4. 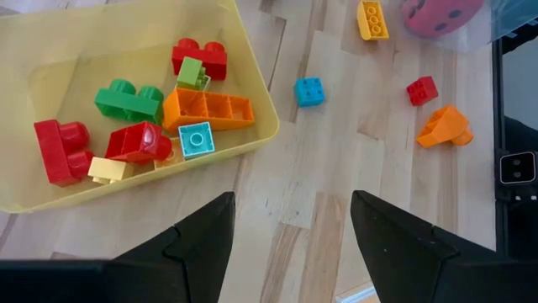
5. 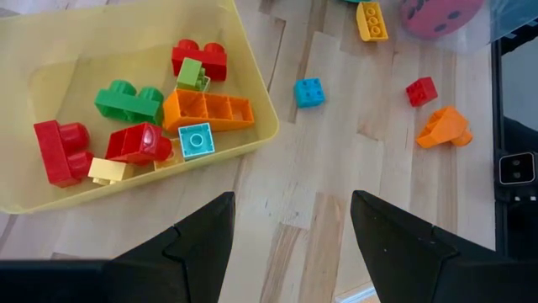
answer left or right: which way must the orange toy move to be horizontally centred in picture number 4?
Left.
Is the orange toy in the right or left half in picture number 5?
Right.
